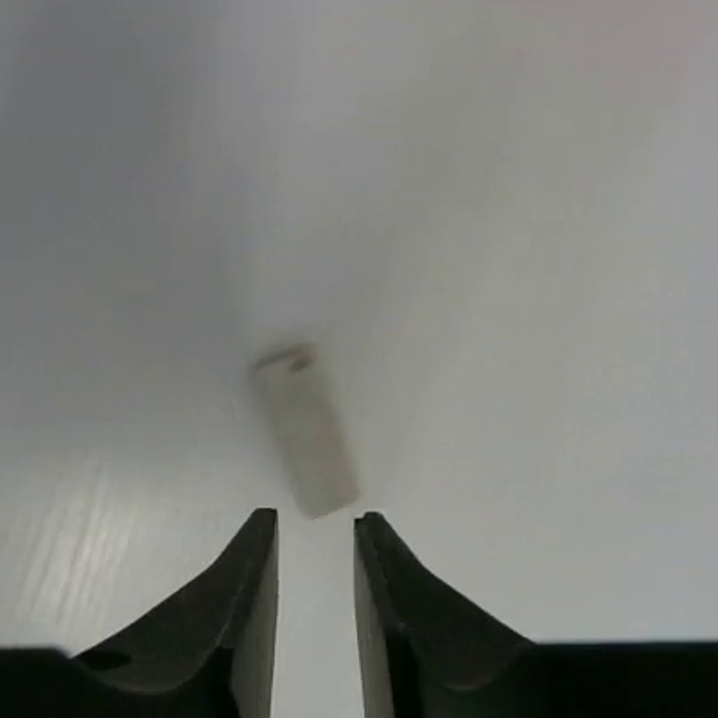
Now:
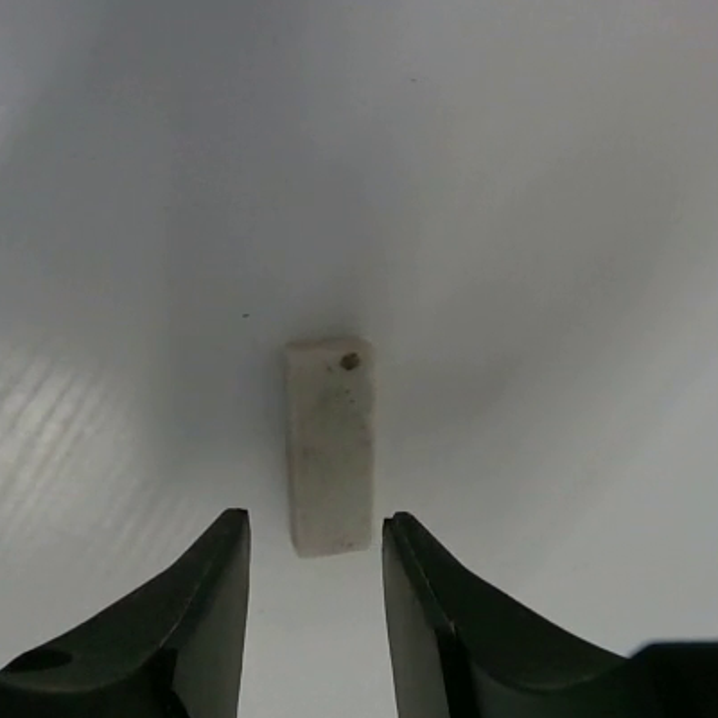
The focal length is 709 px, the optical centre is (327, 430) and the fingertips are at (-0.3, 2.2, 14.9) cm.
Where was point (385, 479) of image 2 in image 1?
[356, 446]
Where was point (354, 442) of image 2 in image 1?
[322, 423]
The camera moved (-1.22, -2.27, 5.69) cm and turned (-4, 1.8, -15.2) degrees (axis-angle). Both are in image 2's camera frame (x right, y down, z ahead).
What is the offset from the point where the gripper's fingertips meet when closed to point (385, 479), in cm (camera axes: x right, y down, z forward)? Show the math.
Same point in image 1: (356, 446)
Lens distortion: small
With the camera's turn undone = (356, 446) rotated by (4, -1.8, 15.2) degrees = (335, 401)
Parallax in y = 401 - 479 = -78 px
Pixels from centre = 401 - 430 = -29 px
Depth = (focal length * move down - pixels from centre * move ahead) / parallax = (709 * (-2.27) - (-29) * 5.69) / (-78) = (-1609.43 - (-165.01)) / (-78) = -1444.42 / (-78) = 18.5 cm
Right of the camera = (x - centre x) * depth / focal length = (385 - 327) * 18.5 / 709 = 1.5 cm
Down from the camera = (y - centre y) * depth / focal length = (479 - 430) * 18.5 / 709 = 1.3 cm
From the fingertips = (right, down, depth) - fingertips = (1.5, 1.3, 18.5) - (-0.3, 2.2, 14.9) = (1.8, -0.9, 3.6) cm
Between the fingers? no
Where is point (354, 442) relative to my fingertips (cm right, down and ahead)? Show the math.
Same point in image 1: (322, 423)
Lens distortion: small
With the camera's turn undone = (322, 423) rotated by (4, -1.8, 15.2) degrees = (308, 370)
Parallax in y = 370 - 442 = -72 px
Pixels from centre = 370 - 430 = -60 px
Depth = (focal length * move down - pixels from centre * move ahead) / parallax = (709 * (-2.27) - (-60) * 5.69) / (-72) = (-1609.43 - (-341.4)) / (-72) = -1268.03 / (-72) = 17.6 cm
Right of the camera = (x - centre x) * depth / focal length = (354 - 327) * 17.6 / 709 = 0.7 cm
Down from the camera = (y - centre y) * depth / focal length = (442 - 430) * 17.6 / 709 = 0.3 cm
From the fingertips = (right, down, depth) - fingertips = (0.7, 0.3, 17.6) - (-0.3, 2.2, 14.9) = (1.0, -1.9, 2.7) cm
Between the fingers? no
